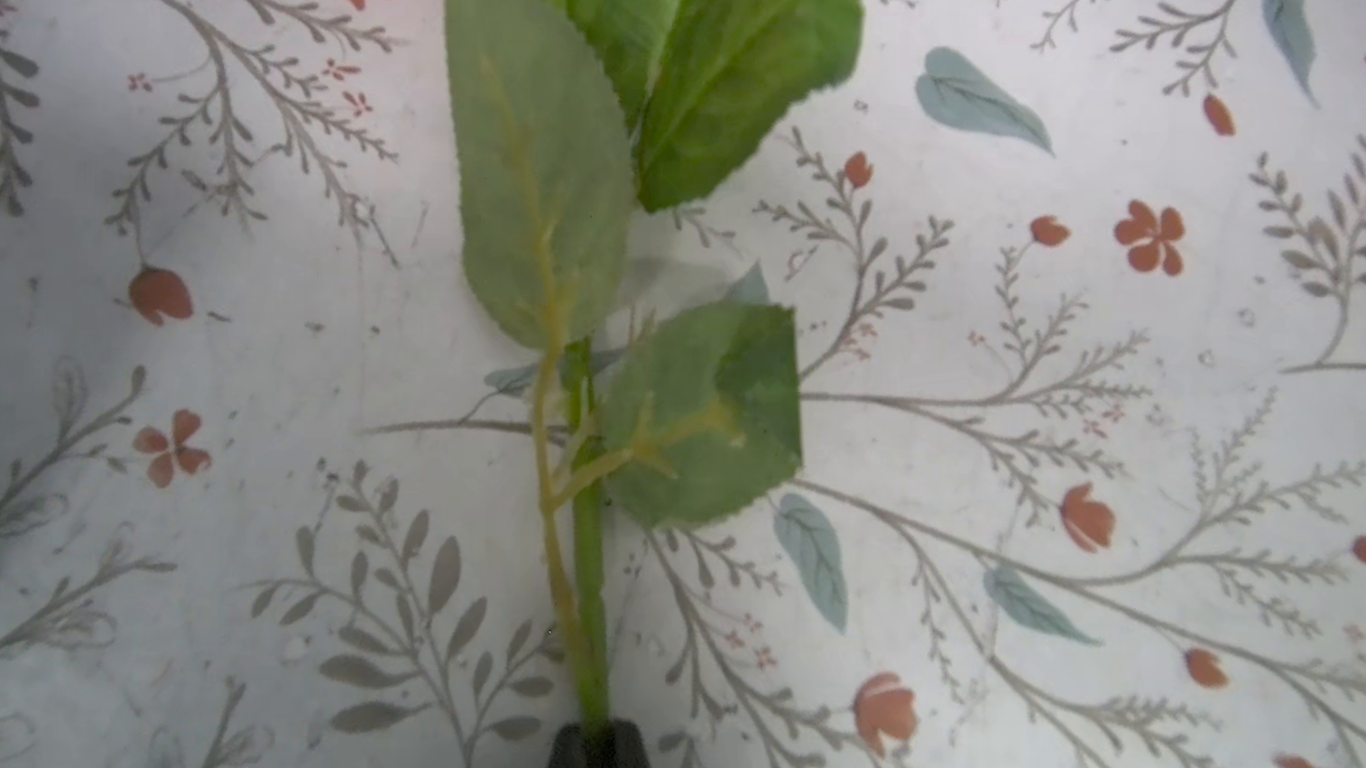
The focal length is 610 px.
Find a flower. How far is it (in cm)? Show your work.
Location: (1143, 230)
Edges: (1115, 236), (1181, 238)
Span in pixels = sqrt((1181 - 1115)**2 + (238 - 236)**2) = 66 px
Real span ~ 1.5 cm
Depth = focal length * real span / span in pixels = 610 * 1.5 / 66 = 13.9 cm
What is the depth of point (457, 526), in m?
0.10
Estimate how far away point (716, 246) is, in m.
0.12
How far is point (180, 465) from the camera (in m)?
0.10
